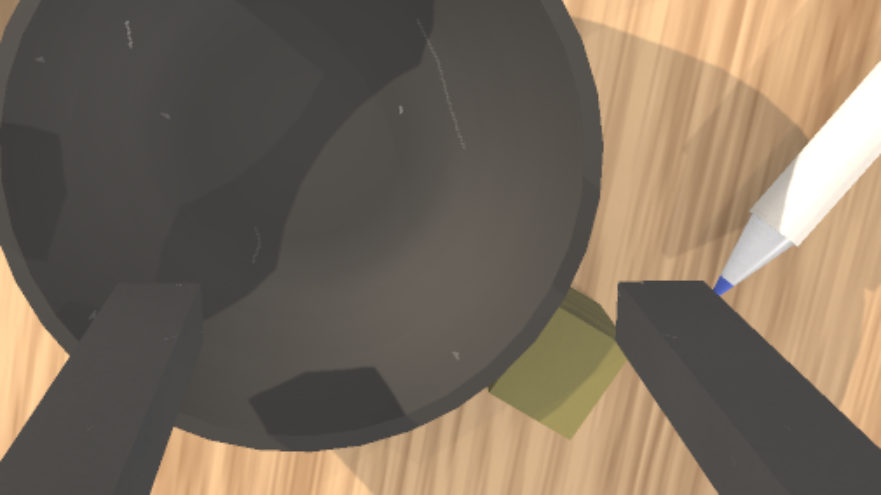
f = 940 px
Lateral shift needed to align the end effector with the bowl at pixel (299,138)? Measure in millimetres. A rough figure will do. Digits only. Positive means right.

-19

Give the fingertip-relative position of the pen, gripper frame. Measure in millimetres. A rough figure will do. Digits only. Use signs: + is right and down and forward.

74, -16, 21

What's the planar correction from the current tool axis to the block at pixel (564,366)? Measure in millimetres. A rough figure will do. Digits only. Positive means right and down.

28, 14

